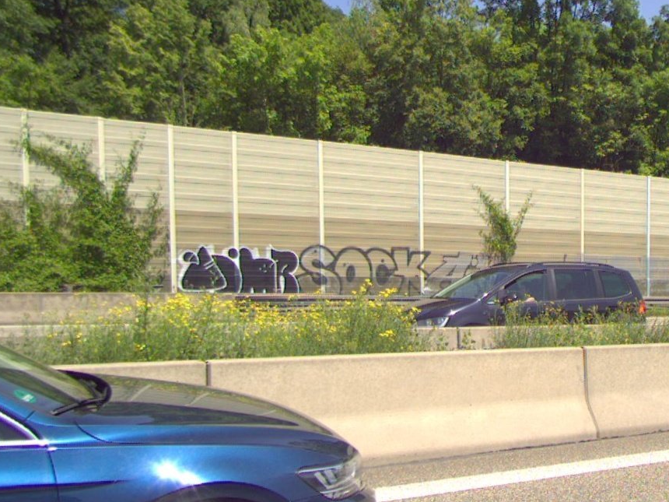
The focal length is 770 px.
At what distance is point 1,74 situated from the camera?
36179 mm

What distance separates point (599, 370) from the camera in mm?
7060

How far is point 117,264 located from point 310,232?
631 cm

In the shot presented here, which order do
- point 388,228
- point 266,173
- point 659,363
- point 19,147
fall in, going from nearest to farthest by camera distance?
point 659,363, point 19,147, point 266,173, point 388,228

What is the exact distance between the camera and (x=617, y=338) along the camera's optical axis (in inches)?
285

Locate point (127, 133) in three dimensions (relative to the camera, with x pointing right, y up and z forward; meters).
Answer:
(-6.17, 3.43, 24.95)

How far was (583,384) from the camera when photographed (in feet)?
23.0

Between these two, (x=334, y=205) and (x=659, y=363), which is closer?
(x=659, y=363)

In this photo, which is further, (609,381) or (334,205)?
(334,205)

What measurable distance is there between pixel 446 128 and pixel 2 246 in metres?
18.2

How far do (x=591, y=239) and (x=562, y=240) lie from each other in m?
1.63

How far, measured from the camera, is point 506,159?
3046 cm

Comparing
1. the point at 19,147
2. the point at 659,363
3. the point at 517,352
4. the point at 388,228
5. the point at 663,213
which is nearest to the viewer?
the point at 517,352

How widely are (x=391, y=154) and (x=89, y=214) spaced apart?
10.4 metres

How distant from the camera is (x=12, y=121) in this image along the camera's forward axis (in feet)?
78.5

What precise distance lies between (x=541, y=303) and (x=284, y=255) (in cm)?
1941

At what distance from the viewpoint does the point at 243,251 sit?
26420mm

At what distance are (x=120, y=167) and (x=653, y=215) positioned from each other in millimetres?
22826

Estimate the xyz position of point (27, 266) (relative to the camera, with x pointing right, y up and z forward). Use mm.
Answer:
(-8675, -466, 23852)

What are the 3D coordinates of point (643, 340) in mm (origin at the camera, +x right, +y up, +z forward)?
(3079, -856, 7255)

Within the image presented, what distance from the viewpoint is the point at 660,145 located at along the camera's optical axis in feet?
120

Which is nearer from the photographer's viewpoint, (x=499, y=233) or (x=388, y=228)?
(x=388, y=228)

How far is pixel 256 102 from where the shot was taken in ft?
130
